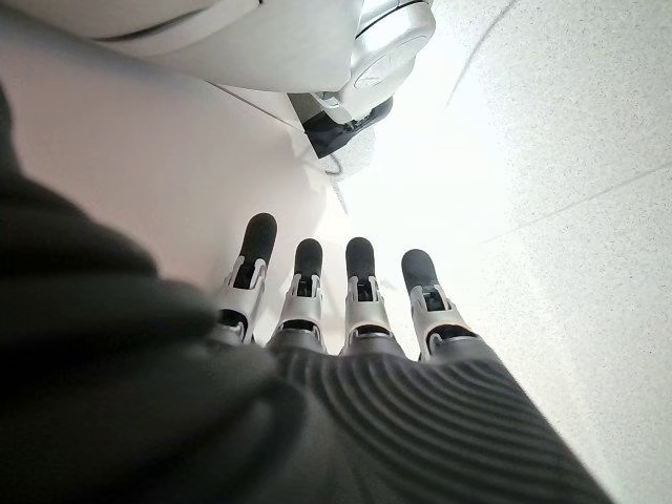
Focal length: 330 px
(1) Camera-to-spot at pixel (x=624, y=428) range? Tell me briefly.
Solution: Depth: 22.7in.
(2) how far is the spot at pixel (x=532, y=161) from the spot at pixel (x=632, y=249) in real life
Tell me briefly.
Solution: Around 8.0in, point to point.
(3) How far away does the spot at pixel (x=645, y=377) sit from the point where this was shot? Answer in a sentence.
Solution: I'd say 21.8in.
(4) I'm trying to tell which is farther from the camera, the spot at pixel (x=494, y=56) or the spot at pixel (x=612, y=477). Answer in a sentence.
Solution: The spot at pixel (x=612, y=477) is the farther one.
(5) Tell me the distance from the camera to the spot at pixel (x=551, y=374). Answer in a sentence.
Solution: I'd say 22.8in.
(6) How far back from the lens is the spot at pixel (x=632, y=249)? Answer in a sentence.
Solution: It's about 20.5in away.
